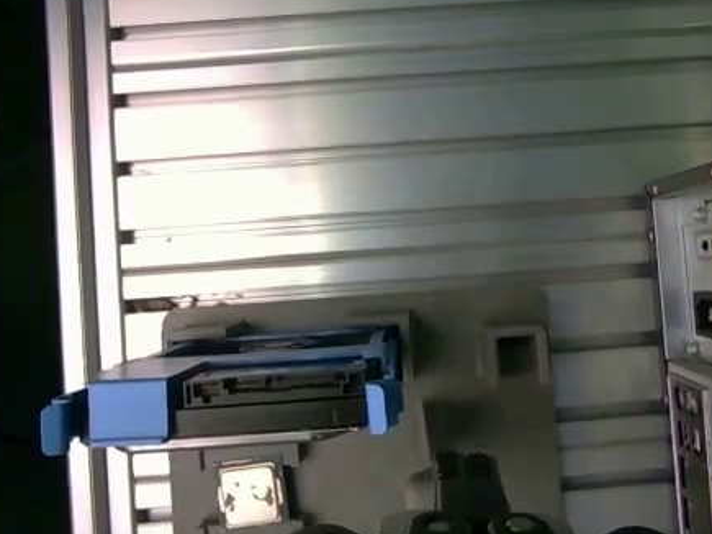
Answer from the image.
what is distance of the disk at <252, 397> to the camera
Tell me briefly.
Depth: 22.2 centimeters.
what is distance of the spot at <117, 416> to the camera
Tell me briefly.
Depth: 22.2 centimeters.
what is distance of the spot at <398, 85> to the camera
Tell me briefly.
Depth: 37.2 centimeters.
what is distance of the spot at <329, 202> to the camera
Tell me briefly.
Depth: 37.6 centimeters.
